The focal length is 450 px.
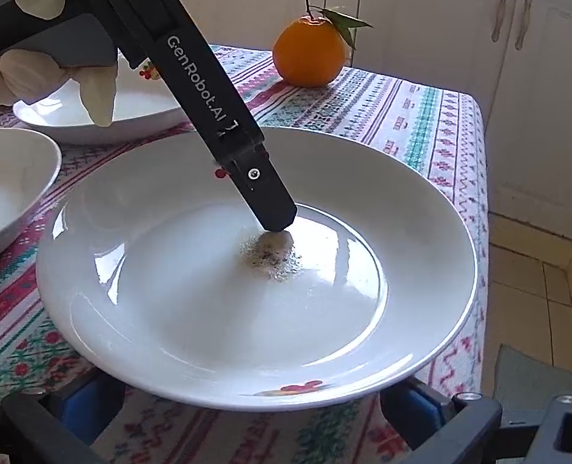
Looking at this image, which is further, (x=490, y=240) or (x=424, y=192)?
(x=490, y=240)

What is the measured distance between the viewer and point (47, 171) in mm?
245

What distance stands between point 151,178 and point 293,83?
33.4 centimetres

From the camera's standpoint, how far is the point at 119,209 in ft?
0.599

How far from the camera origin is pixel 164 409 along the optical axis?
155 mm

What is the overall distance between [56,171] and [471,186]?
0.295m

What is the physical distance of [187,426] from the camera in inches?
6.05

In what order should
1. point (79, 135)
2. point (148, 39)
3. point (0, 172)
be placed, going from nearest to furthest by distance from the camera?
point (148, 39)
point (0, 172)
point (79, 135)

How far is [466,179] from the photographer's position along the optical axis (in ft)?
1.126

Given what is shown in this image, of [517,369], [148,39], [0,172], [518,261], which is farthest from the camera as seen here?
[518,261]

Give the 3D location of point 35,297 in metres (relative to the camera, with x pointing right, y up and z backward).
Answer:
(-0.123, -0.031, -0.197)

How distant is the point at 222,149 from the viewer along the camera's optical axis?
0.160m

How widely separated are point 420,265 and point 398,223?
0.025 m

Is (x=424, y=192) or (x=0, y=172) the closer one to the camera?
(x=424, y=192)

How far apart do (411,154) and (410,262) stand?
0.223m

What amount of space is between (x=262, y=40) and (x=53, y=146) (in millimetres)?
1043

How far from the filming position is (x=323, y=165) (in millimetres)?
213

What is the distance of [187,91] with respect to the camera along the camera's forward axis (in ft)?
0.484

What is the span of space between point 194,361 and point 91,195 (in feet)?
0.273

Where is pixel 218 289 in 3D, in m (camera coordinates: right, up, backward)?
(-0.025, -0.021, -0.164)

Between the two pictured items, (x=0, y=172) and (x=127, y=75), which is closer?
(x=0, y=172)

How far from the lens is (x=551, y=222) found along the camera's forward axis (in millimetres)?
1125

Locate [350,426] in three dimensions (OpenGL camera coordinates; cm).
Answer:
(2.6, -7.4, -16.0)
